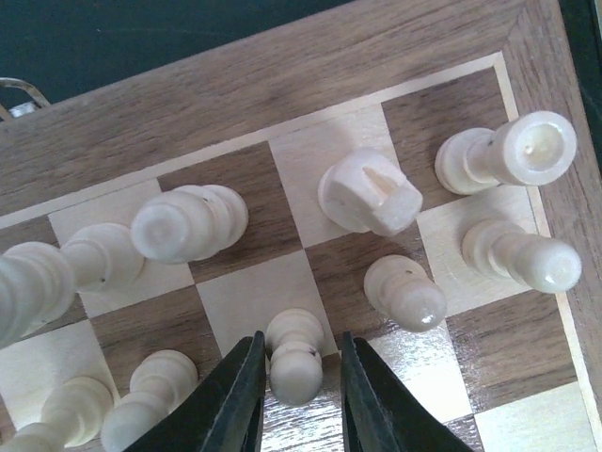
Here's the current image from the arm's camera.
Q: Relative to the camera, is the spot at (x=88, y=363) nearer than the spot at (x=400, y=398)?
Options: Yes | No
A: No
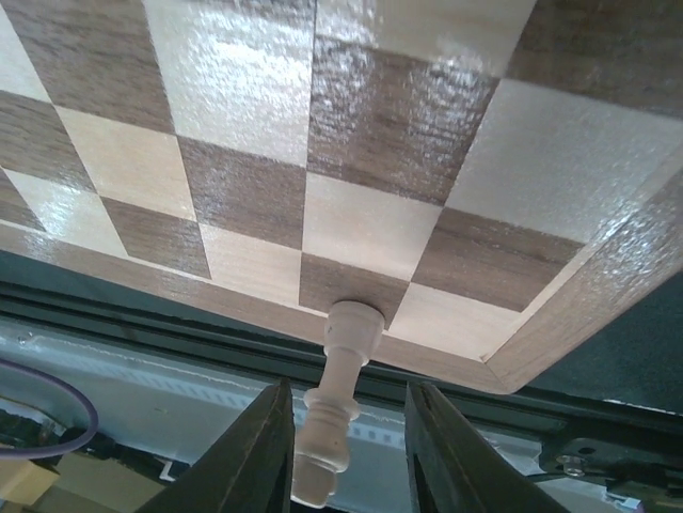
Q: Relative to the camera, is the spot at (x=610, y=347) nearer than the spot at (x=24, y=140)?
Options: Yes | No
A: No
